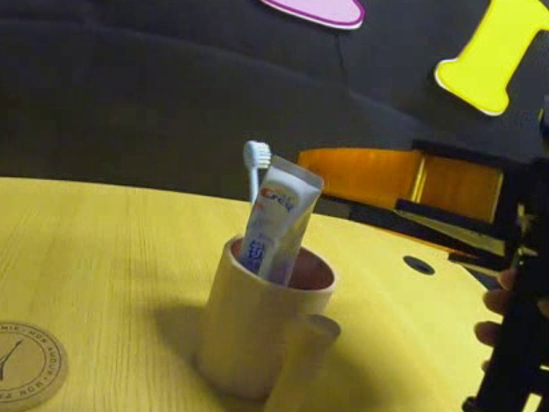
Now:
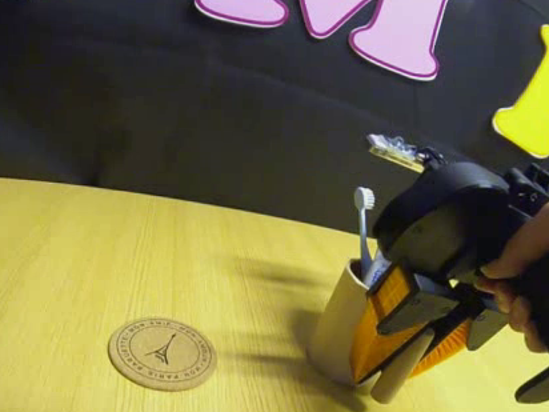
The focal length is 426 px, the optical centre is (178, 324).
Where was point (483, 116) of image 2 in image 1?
[422, 69]
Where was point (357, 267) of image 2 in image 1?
[243, 248]
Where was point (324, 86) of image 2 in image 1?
[225, 40]
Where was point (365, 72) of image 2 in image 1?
[274, 22]
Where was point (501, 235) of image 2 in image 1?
moved
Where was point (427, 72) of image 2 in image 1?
[349, 20]
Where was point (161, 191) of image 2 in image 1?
[55, 175]
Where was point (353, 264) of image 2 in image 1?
[235, 245]
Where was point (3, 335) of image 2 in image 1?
out of view
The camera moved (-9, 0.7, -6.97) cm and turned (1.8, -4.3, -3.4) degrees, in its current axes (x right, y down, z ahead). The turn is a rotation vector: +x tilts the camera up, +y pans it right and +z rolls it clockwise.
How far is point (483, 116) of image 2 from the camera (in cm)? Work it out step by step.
Same point in image 1: (422, 69)
Lens distortion: too large to triangulate
Depth ≈ 45.5 cm
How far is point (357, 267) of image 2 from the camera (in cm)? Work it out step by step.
Same point in image 1: (243, 248)
Lens distortion: too large to triangulate
Depth ≈ 36.4 cm
